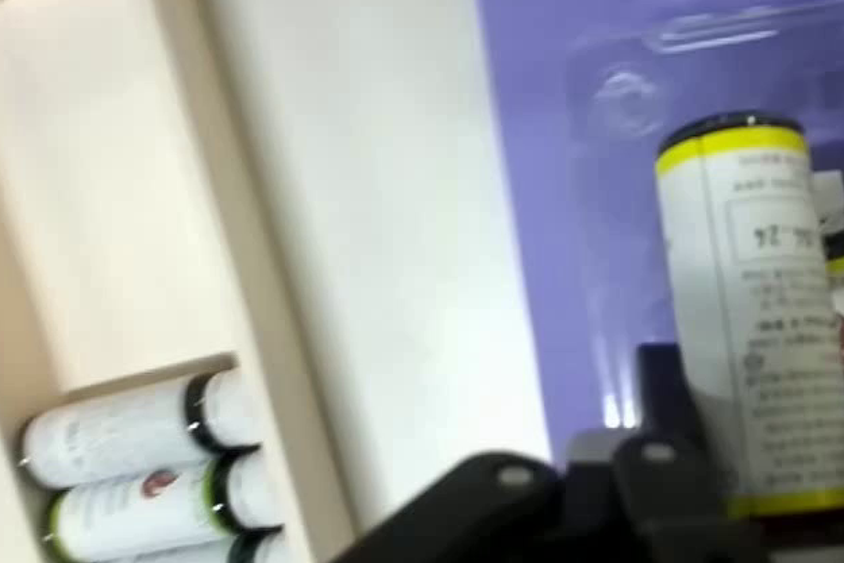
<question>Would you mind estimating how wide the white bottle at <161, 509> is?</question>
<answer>2.2cm.</answer>
